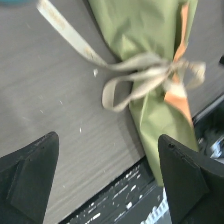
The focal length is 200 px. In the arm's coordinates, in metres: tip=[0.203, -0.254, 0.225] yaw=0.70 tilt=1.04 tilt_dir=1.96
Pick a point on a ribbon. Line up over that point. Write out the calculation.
Ribbon: pixel (142, 75)
Going straight down, the gripper lands at: (51, 133)
Offset right in the image ≈ 0.133 m
Offset up in the image ≈ 0.099 m
Image right, in the arm's axes = (cos(yaw), sin(yaw)) = (cos(0.70), sin(0.70)) = (0.765, 0.644)
Image up, in the arm's axes = (-sin(yaw), cos(yaw)) = (-0.644, 0.765)
Move = offset right × image right + offset up × image up = 0.133 × (0.765, 0.644) + 0.099 × (-0.644, 0.765) = (0.038, 0.161) m
Goal = tip + move = (0.203, -0.254) + (0.038, 0.161) = (0.241, -0.093) m
Distance to move = √(0.038² + 0.161²) = 0.165 m
Already lined up (within 0.02 m)? 0.165 ≥ 0.02, so no
